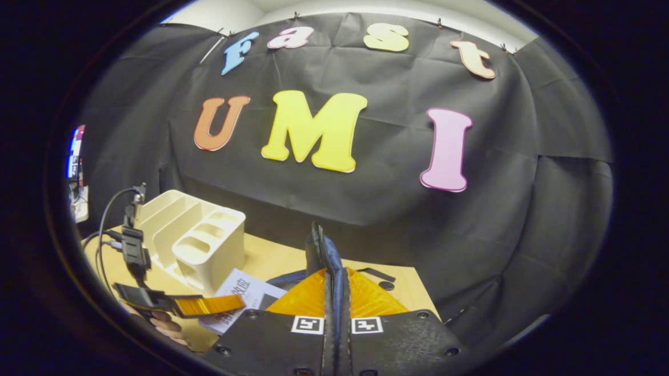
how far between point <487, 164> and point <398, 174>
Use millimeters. 325
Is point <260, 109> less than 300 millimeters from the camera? no
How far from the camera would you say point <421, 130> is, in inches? 20.6
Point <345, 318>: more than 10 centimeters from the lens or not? no
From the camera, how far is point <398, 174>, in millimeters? 549
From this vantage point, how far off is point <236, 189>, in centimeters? 67.5
